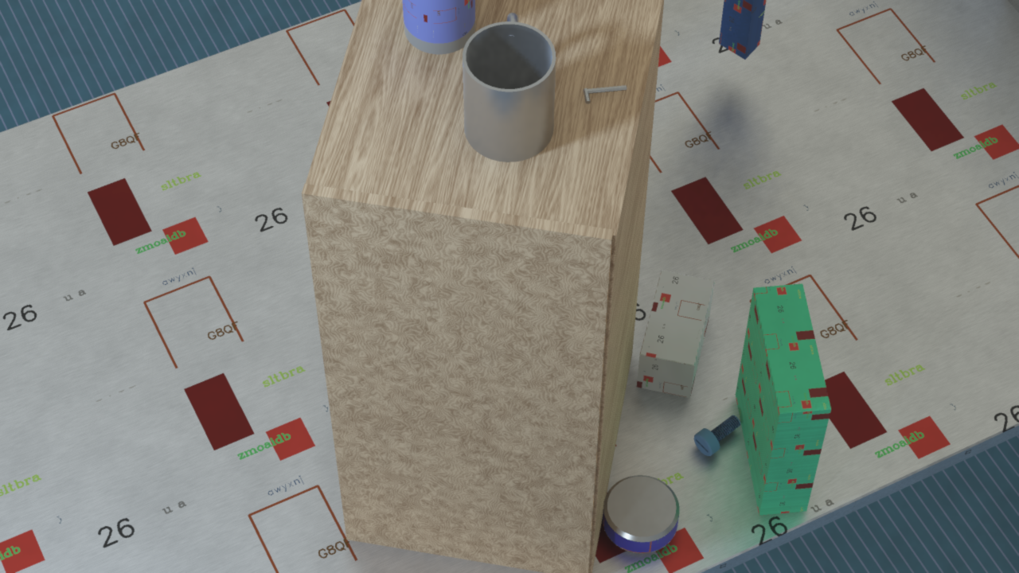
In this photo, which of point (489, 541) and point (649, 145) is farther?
point (489, 541)

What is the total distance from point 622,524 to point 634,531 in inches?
0.62

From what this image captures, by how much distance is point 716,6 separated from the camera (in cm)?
280.5

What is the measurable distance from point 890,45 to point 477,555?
0.940 m

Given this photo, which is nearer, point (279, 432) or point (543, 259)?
point (543, 259)

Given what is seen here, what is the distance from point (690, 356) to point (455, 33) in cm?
64.2

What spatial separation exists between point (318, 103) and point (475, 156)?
2.941 feet

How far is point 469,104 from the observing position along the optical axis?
71.16 inches

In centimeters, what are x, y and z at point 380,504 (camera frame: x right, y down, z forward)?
(-14.0, 23.7, 225.6)

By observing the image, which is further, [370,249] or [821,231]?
[821,231]

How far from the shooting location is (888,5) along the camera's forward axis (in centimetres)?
280.7

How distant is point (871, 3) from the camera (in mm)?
2809

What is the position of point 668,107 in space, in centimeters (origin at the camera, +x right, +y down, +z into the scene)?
(20.6, -23.3, 270.3)

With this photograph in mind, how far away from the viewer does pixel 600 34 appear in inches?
75.93

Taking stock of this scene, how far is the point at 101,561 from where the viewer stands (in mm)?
2320

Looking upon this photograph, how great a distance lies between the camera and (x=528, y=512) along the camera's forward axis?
220.9 centimetres

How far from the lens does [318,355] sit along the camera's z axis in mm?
2480
